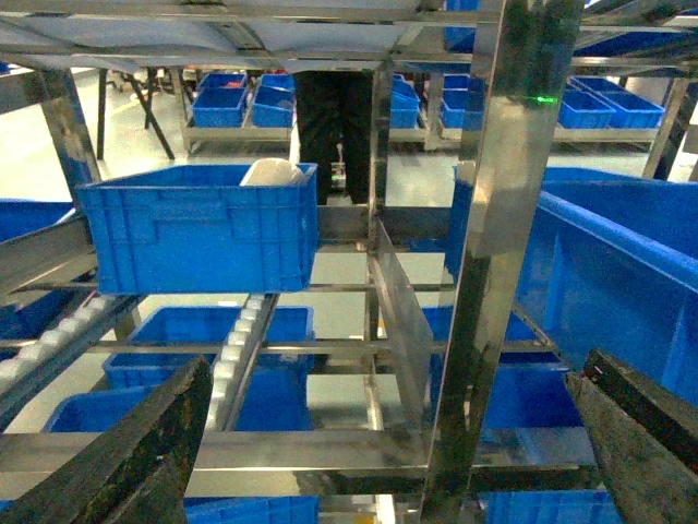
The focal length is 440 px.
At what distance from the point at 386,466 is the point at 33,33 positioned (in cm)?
62.1

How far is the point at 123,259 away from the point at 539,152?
0.597 m

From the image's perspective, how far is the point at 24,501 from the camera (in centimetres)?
6.1

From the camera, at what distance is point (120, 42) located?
57.0cm

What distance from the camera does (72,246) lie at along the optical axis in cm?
92.5

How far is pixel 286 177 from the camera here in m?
0.879

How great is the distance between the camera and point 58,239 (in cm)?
88.4

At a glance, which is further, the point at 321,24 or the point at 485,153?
the point at 321,24

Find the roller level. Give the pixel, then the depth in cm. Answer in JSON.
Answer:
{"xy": [235, 354], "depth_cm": 52.1}

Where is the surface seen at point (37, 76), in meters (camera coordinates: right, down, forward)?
(-0.629, -0.380, 0.851)

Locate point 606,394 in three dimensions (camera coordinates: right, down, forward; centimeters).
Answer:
(5.1, 2.6, 9.1)

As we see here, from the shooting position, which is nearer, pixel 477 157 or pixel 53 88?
pixel 477 157

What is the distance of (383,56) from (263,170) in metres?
0.350

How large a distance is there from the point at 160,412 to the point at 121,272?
0.647 metres

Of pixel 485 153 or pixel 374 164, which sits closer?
pixel 485 153

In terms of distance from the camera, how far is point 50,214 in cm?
106.2

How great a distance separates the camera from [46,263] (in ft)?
2.778

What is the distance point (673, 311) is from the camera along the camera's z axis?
326 millimetres

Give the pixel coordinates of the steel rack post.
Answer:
(496,251)
